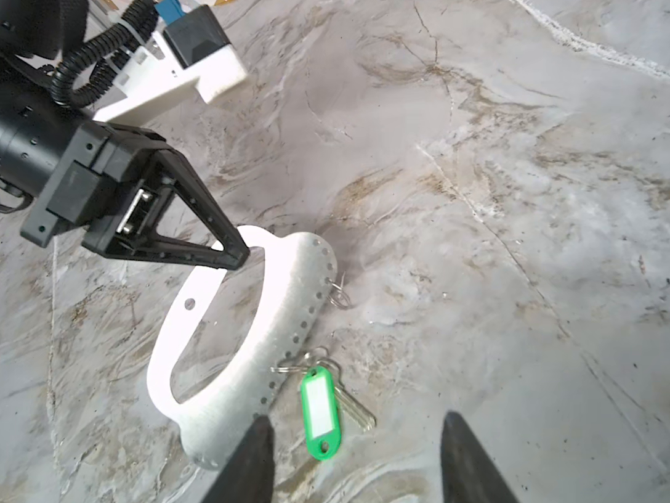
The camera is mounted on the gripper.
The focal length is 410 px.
<question>The green key sideways from the fingers: how far? Round it.</question>
<answer>left by 2 cm</answer>
<question>How much reach is still needed along the approach axis to get level with the green key? Round it.</question>
<answer>10 cm</answer>
